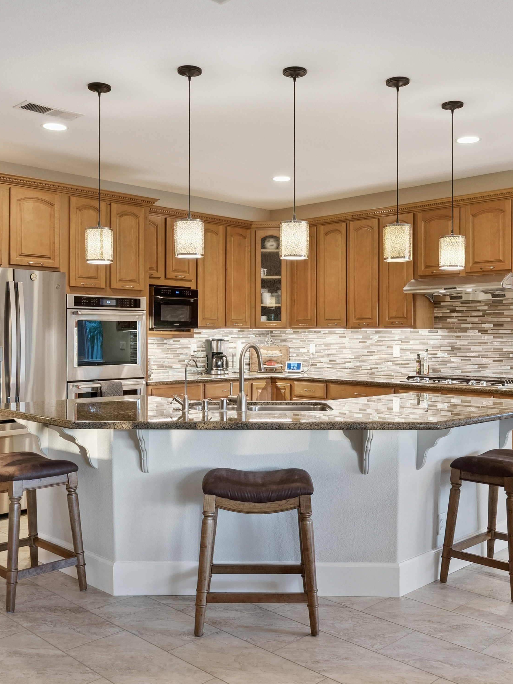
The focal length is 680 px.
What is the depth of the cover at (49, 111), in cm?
426.9
